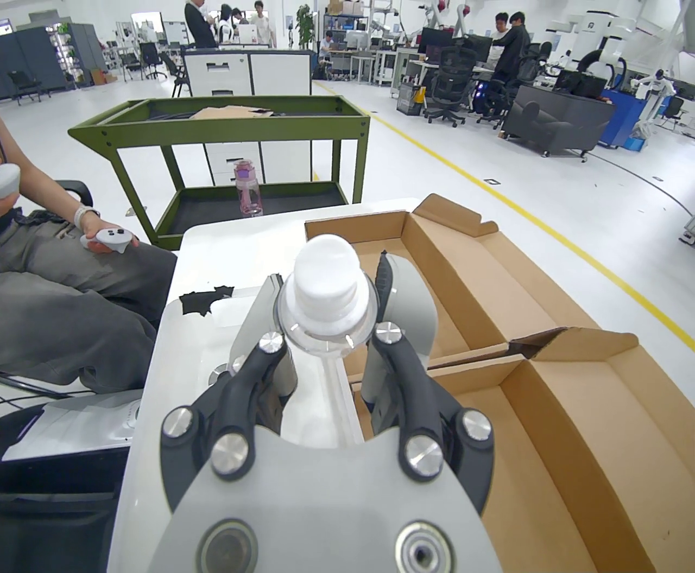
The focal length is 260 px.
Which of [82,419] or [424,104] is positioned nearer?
[82,419]

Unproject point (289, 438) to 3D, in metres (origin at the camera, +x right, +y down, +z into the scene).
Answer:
(-0.058, 0.190, 0.298)

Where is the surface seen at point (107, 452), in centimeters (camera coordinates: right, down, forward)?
(-44.6, 34.3, 46.6)

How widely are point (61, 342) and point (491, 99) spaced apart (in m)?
5.120

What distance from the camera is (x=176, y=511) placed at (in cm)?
4.8

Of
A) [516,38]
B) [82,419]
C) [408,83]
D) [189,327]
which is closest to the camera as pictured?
[189,327]

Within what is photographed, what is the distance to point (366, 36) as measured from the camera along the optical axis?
4865mm

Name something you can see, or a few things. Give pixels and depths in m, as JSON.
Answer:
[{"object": "controller", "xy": [106, 240], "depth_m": 0.564}, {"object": "green cart", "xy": [239, 132], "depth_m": 0.605}]

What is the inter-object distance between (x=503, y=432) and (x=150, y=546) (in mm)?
389

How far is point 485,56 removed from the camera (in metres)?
3.237

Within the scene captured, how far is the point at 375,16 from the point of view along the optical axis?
4.837 m

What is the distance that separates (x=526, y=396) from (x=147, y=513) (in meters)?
0.426

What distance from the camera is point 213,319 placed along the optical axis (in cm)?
34.9

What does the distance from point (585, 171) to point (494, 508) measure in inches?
148.50

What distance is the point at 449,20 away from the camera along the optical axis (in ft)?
12.143

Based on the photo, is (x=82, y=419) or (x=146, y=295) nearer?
(x=82, y=419)

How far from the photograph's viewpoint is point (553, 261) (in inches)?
59.00

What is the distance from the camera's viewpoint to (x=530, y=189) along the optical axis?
86.81 inches
